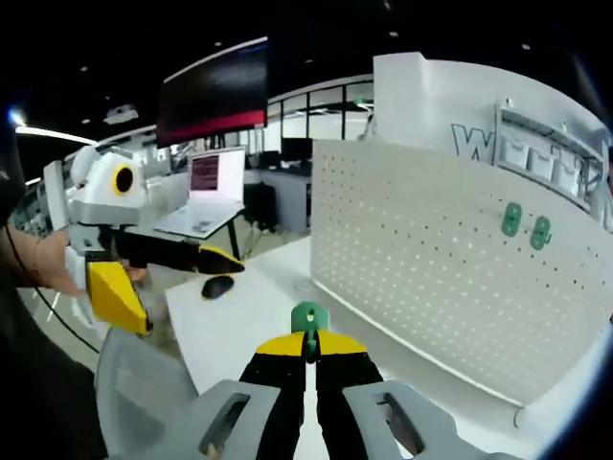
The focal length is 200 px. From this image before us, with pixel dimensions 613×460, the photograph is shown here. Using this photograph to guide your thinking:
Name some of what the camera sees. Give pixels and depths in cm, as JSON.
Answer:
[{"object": "black mouse", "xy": [217, 286], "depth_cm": 49.6}, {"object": "white table", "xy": [239, 326], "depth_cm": 40.7}, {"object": "dark screen", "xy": [215, 91], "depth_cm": 51.5}, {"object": "small green hook", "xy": [308, 315], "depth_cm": 12.4}, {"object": "laptop", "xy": [206, 182], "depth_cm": 79.7}, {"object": "white perforated mounting plate", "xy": [431, 259], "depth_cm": 28.0}]

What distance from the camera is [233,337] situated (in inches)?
14.83

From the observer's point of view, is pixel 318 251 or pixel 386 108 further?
pixel 386 108

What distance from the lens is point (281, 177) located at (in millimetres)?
2529

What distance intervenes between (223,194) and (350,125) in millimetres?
3530

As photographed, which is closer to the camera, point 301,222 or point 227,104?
point 227,104

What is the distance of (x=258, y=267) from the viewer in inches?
24.22

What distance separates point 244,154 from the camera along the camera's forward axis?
72.6 cm

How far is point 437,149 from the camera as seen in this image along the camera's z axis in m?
2.08

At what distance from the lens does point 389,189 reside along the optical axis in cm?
30.8

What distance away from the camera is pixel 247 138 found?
523.9 cm

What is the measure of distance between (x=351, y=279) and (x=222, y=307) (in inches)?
12.64

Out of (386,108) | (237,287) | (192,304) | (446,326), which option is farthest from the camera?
(386,108)

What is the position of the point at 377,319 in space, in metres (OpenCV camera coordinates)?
(0.150, 0.182, 0.408)

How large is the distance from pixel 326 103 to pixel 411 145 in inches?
96.08

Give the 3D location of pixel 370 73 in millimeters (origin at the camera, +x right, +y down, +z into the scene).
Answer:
(1055, -2882, 2583)

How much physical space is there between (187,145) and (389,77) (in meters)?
4.24

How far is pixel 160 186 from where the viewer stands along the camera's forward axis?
330.0cm
